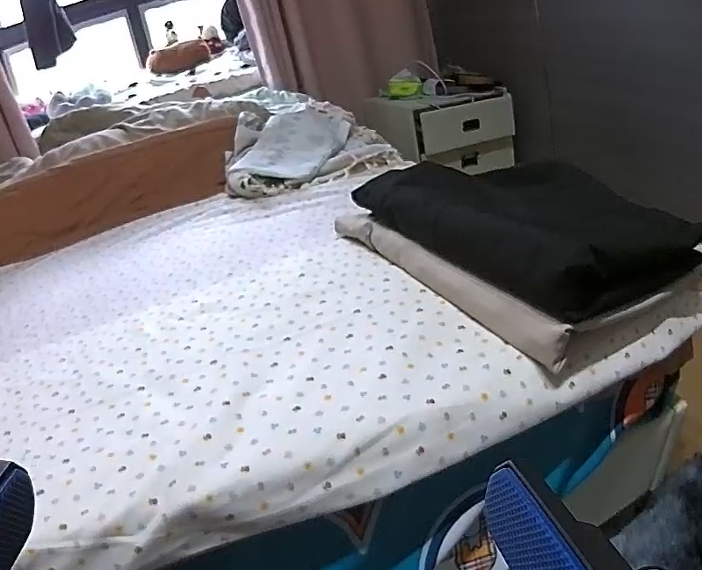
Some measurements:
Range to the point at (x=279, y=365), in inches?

21.7 in

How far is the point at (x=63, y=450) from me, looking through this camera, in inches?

18.0 in

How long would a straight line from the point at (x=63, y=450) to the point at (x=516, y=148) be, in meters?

1.868 m

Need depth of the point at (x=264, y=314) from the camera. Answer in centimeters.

65.1 cm

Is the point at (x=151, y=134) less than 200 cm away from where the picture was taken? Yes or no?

yes

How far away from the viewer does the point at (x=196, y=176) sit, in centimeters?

125.5 cm

